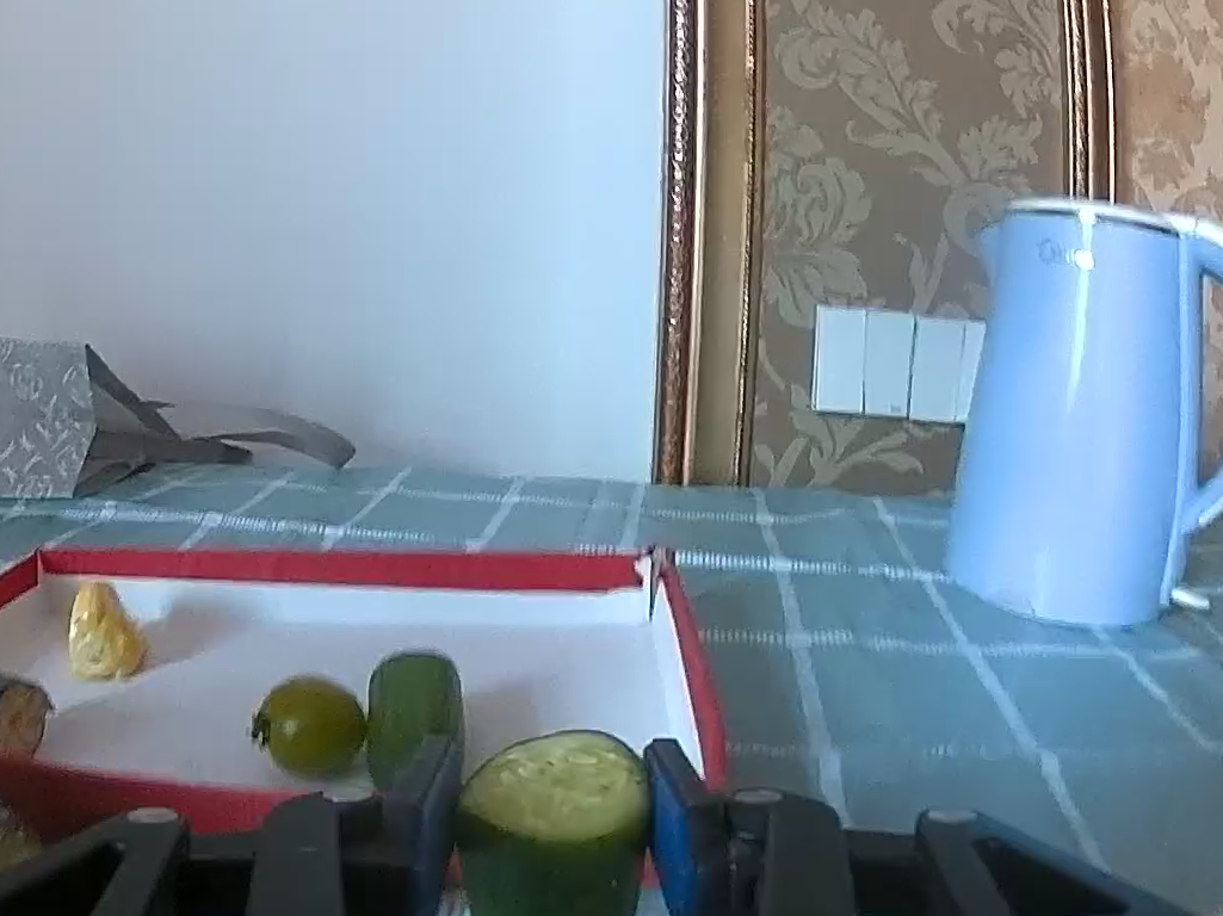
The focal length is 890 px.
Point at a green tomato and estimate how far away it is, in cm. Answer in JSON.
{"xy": [308, 724], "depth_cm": 27.8}
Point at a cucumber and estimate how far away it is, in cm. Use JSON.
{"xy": [411, 707], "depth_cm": 28.4}
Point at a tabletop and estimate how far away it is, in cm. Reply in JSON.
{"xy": [1054, 688], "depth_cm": 35.9}
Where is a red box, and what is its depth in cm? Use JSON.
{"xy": [702, 673], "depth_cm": 29.7}
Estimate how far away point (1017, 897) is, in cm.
7.1
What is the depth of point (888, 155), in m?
0.665
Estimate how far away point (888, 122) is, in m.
0.656
